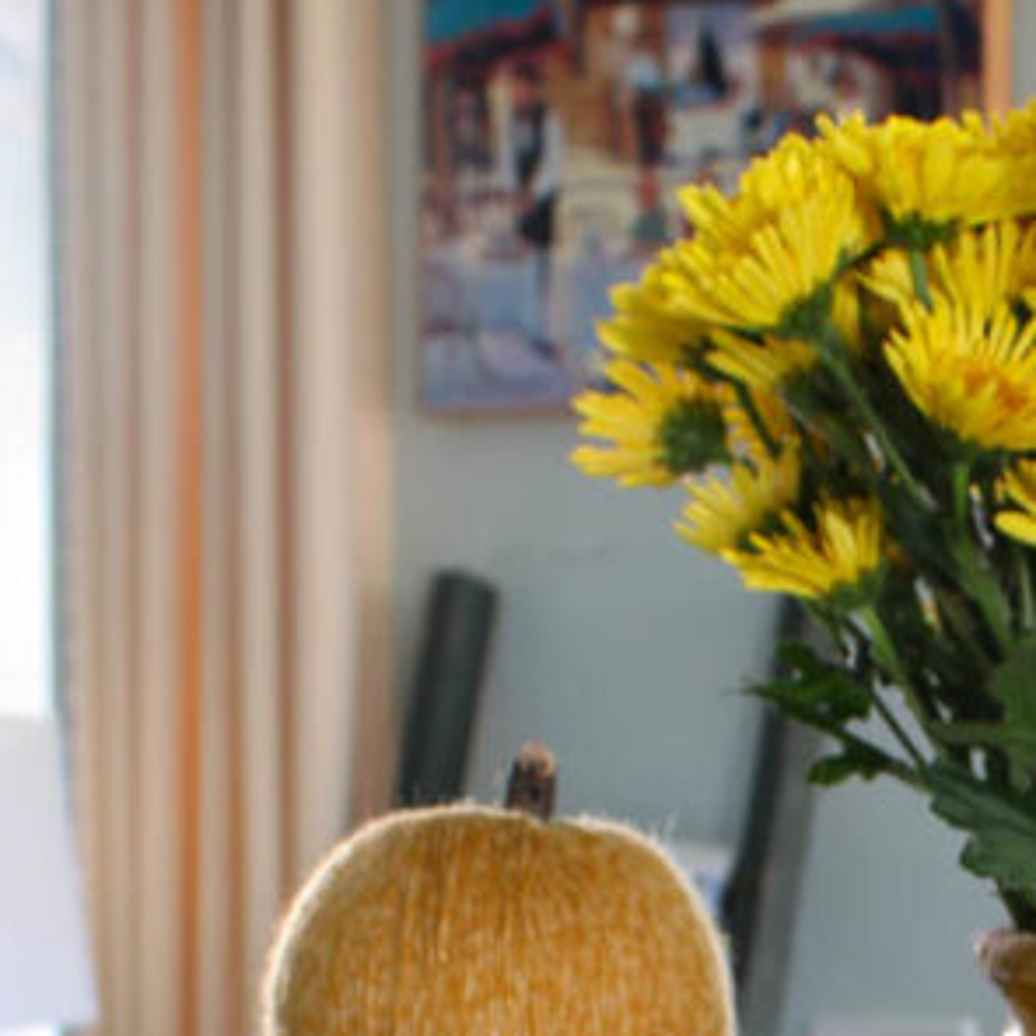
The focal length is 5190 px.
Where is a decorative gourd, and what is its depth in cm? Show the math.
Pixel: (498, 999)
Endpoints: (264, 999), (726, 1002)
Size in pixels = √((726 - 264)² + (1002 - 999)²) = 462 px
True size ≈ 12.0 cm
Depth = focal length · true size / size in pixels = 5190 · 12.0 / 462 = 134.8 cm
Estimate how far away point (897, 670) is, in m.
1.314
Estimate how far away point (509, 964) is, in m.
1.336
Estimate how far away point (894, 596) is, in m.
1.310
